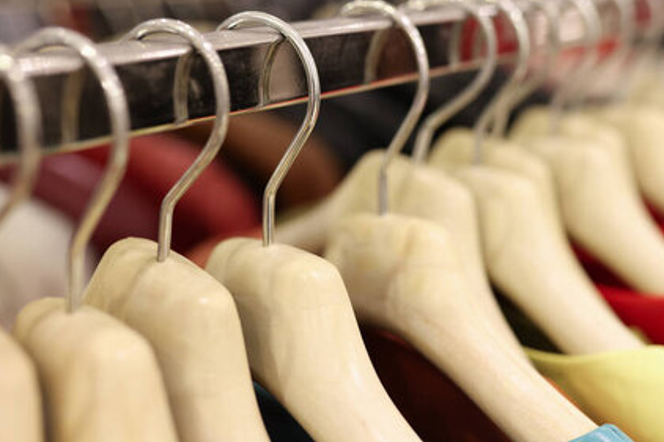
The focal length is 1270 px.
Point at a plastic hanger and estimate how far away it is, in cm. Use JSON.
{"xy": [442, 298], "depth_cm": 52.7}
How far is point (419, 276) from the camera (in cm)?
53.3
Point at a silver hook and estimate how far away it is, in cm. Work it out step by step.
Position in the image: (117, 140)
Opposite edges: (79, 33), (79, 304)
Size in the image = 304 - 33 = 271 px
Physical size ≈ 9.5 cm
Distance = focal length × physical size / size in the image = 1270 × 9.5 / 271 = 44.5 cm
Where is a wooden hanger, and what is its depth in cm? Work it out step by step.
Position in the image: (529, 238)
Opposite edges: (466, 131), (592, 351)
Size in the image = √((592 - 466)² + (351 - 131)²) = 254 px
Physical size ≈ 11.8 cm
Distance = focal length × physical size / size in the image = 1270 × 11.8 / 254 = 59.0 cm
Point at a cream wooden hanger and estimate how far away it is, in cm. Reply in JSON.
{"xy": [417, 184], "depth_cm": 59.0}
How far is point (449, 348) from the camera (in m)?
0.52
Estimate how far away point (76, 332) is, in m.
0.45
